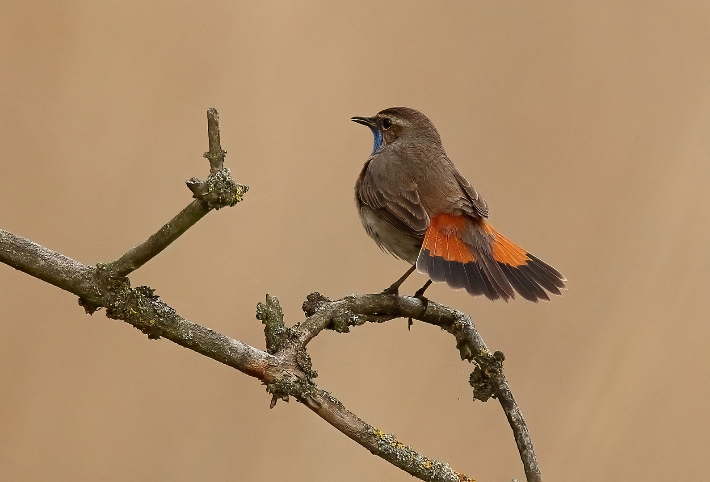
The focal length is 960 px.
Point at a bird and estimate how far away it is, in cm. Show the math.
Pixel: (438, 215)
Edge pixels: (353, 118), (531, 301)
Apparent size = √((531 − 353)² + (301 − 118)²) = 255 px
Actual size ≈ 12.8 cm
Depth = focal length × actual size ÷ apparent size = 960 × 12.8 ÷ 255 = 48.2 cm
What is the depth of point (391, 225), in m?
0.478
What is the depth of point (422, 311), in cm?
45.1
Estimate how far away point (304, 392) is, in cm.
34.7
